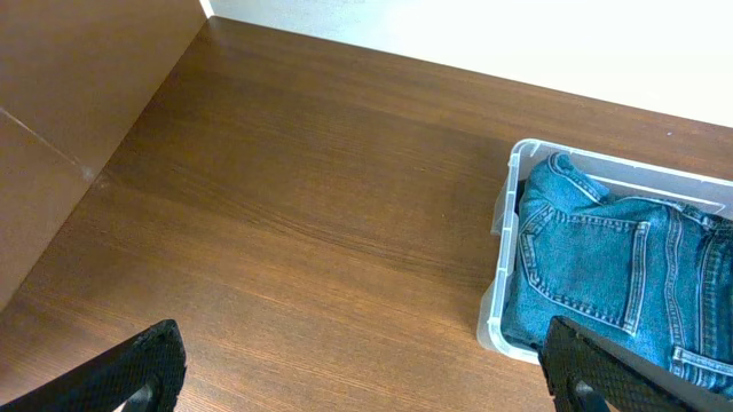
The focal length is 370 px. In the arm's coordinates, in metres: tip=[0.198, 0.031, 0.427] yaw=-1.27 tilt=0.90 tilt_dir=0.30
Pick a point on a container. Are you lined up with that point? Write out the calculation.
Container: at (504, 229)
Going straight down, the gripper lands at: (365, 375)
Error right in the picture: about 0.163 m
Error up in the picture: about 0.157 m
Picture right, in the arm's axes = (cos(yaw), sin(yaw)) = (cos(-1.27), sin(-1.27)) = (0.296, -0.955)
Picture up, in the arm's axes = (-sin(yaw), cos(yaw)) = (0.955, 0.296)
Move = error right * picture right + error up * picture up = 0.163 * (0.296, -0.955) + 0.157 * (0.955, 0.296) = (0.198, -0.109) m
Goal = tip + move = (0.198, 0.031) + (0.198, -0.109) = (0.396, -0.078) m
Length of the move = sqrt(0.198^2 + (-0.109)^2) = 0.226 m
Lined up (within 0.02 m)? 0.226 >= 0.02, so no
